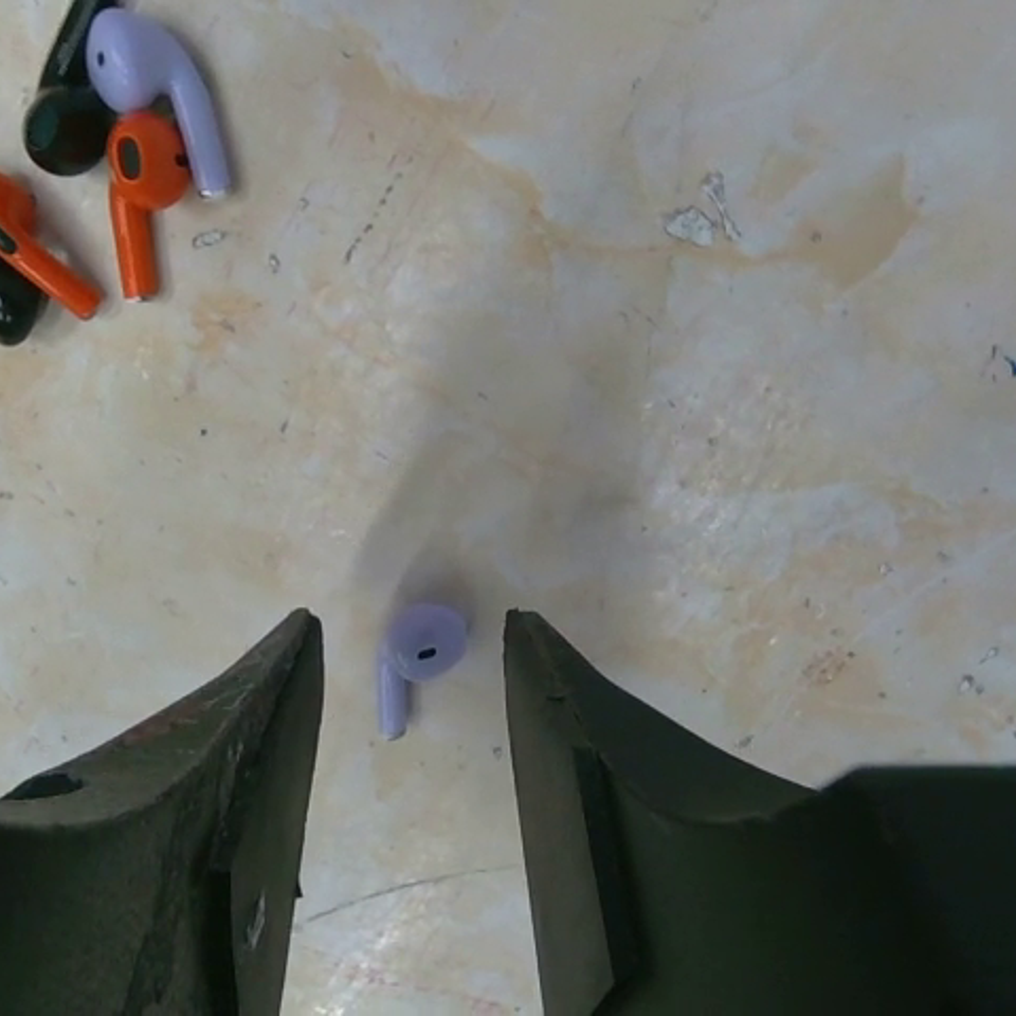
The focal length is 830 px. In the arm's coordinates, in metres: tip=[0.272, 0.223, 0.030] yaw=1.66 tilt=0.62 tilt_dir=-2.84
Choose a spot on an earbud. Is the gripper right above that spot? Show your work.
Earbud: at (138, 64)
Going straight down, the gripper lands at: (430, 593)
Offset right in the picture ≈ -0.047 m
Offset up in the picture ≈ 0.094 m
Picture right, in the arm's axes = (cos(yaw), sin(yaw)) = (cos(1.66), sin(1.66)) = (-0.089, 0.996)
Picture up, in the arm's axes = (-sin(yaw), cos(yaw)) = (-0.996, -0.089)
Move = offset right · picture right + offset up · picture up = -0.047 · (-0.089, 0.996) + 0.094 · (-0.996, -0.089) = (-0.089, -0.055) m
Goal = tip + move = (0.272, 0.223) + (-0.089, -0.055) = (0.183, 0.168) m
Distance to move = √((-0.089)² + (-0.055)²) = 0.105 m
Lined up (within 0.02 m)? 0.105 ≥ 0.02, so no
